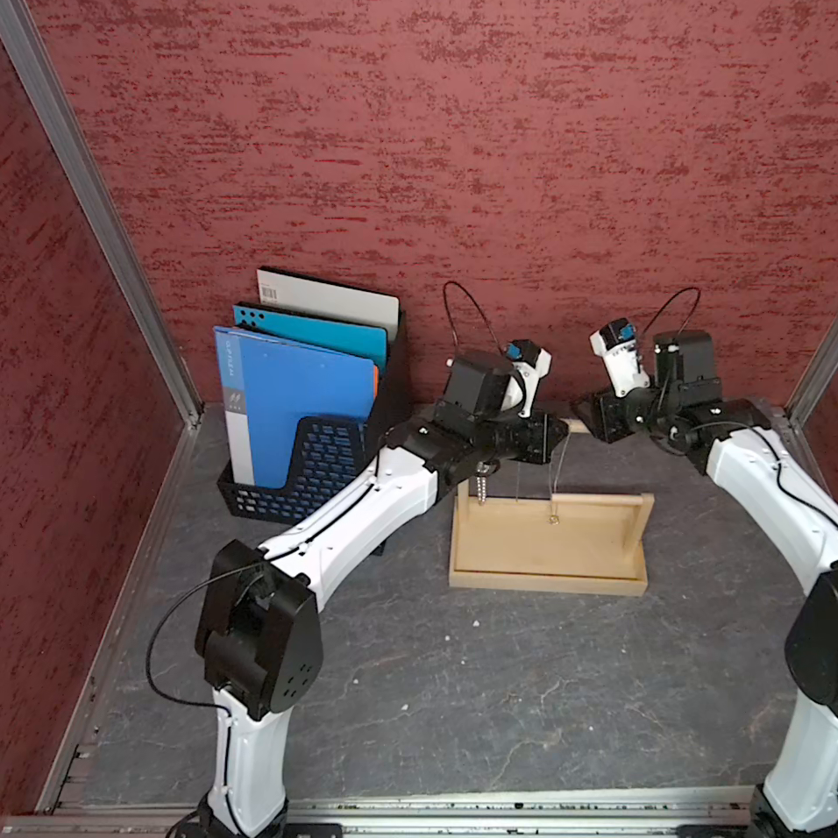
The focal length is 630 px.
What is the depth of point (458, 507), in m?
1.030
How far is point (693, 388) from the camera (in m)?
0.697
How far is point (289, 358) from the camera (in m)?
0.890
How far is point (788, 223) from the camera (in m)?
0.971
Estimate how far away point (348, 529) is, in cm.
55.3
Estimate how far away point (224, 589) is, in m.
0.510
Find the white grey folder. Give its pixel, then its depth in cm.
(324, 301), 99.7 cm
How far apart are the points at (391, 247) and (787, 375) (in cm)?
78.3
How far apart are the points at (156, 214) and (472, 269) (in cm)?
48.6
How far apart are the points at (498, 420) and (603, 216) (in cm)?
43.0
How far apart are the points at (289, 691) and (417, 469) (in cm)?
22.6
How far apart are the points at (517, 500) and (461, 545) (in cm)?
11.8
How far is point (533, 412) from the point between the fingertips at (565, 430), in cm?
10.8
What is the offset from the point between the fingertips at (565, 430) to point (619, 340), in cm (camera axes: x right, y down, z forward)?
5.6, -10.7, -6.4
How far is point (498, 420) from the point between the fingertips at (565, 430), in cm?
14.7
